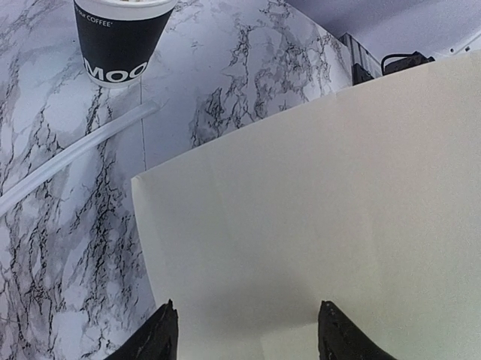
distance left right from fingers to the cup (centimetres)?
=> The arm's lateral step to align the jaws with the cup is 8.6 centimeters to the left.
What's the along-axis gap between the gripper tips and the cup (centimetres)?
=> The cup lies ahead of the gripper tips, along the gripper axis, by 10.2 centimeters.
